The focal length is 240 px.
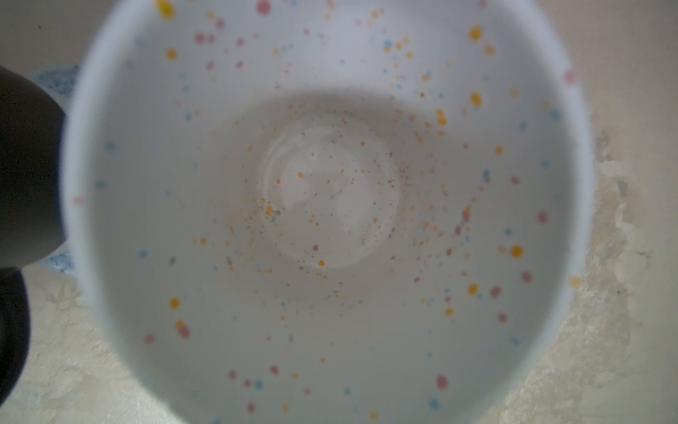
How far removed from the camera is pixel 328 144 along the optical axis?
0.408 ft

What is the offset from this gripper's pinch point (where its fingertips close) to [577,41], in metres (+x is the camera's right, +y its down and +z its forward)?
(0.149, -0.146, 0.051)

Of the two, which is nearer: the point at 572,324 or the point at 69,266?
the point at 69,266

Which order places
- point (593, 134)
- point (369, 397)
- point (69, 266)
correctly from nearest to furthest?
1. point (369, 397)
2. point (69, 266)
3. point (593, 134)

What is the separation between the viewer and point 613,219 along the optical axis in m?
0.156

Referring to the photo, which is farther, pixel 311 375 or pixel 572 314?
pixel 572 314

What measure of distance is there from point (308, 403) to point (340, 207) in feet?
0.284

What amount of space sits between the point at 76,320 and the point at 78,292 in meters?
0.016

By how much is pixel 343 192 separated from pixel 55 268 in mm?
161

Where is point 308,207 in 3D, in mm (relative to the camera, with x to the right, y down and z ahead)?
(-14, 0, 128)

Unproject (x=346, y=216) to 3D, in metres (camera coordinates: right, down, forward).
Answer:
(0.006, 0.004, 0.129)

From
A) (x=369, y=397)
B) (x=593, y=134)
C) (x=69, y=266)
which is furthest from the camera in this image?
(x=593, y=134)

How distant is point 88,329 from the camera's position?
0.138 m

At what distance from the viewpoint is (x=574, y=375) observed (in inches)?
6.41

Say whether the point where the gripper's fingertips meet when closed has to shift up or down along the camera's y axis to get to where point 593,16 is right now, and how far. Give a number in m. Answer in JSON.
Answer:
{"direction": "up", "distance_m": 0.160}

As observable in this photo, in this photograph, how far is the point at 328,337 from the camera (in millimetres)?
73

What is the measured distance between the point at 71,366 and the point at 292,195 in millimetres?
161

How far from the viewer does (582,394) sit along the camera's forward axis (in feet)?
0.539

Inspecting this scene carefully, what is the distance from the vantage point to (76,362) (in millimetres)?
139

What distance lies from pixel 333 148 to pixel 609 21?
18.7 cm

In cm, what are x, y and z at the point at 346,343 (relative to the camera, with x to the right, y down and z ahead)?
(0.3, 3.7, 7.0)

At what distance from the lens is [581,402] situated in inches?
6.49

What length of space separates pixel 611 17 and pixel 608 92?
1.64 inches

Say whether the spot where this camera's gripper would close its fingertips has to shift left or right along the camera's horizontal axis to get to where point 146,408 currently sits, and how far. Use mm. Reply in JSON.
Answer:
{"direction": "left", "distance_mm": 113}

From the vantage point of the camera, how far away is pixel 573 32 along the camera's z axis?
145mm

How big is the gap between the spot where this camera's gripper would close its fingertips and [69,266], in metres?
0.149
